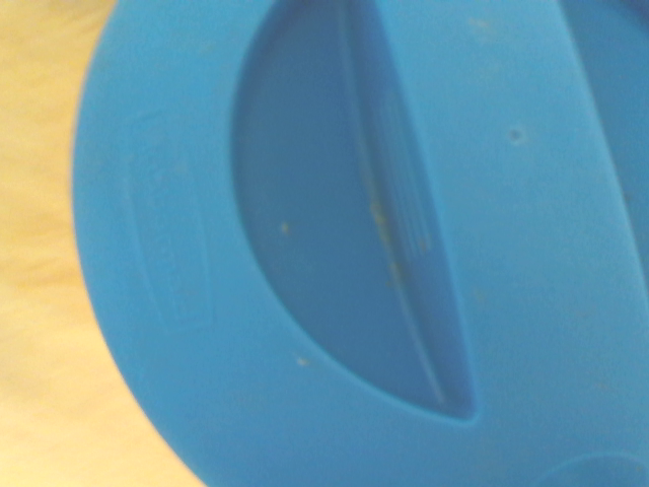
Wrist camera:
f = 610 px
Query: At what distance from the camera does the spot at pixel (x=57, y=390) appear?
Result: 363mm
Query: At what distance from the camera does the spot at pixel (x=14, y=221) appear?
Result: 374mm
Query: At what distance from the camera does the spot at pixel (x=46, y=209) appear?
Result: 377mm
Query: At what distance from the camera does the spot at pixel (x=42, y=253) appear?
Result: 373mm
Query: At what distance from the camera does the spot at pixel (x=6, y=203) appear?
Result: 375mm
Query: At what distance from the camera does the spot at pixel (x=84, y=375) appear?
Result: 366mm
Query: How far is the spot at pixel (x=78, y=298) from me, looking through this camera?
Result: 372mm
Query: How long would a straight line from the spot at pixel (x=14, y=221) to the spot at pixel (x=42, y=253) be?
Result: 25mm
